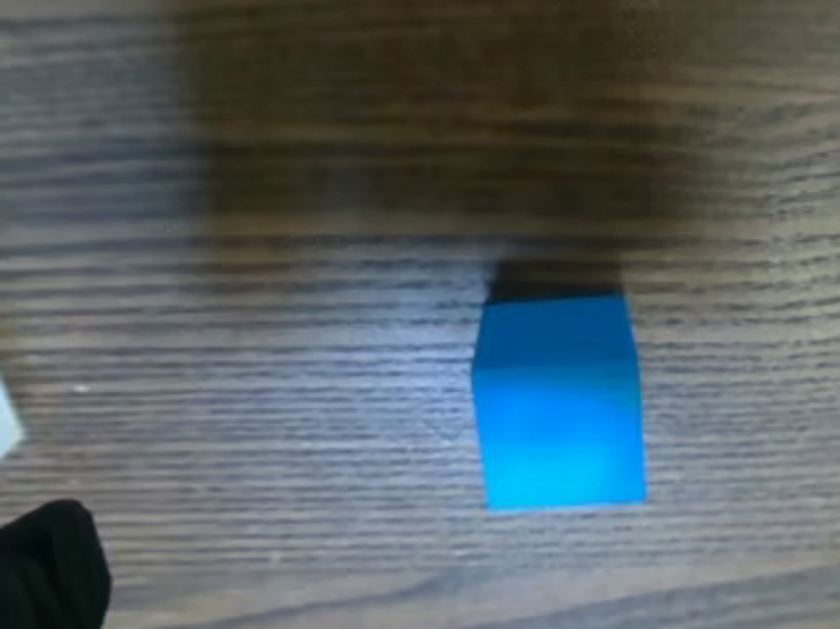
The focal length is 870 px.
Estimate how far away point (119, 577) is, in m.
0.180
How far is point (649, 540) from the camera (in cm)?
17.3
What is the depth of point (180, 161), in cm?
14.7
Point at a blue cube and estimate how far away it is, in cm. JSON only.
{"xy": [554, 377], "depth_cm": 13.1}
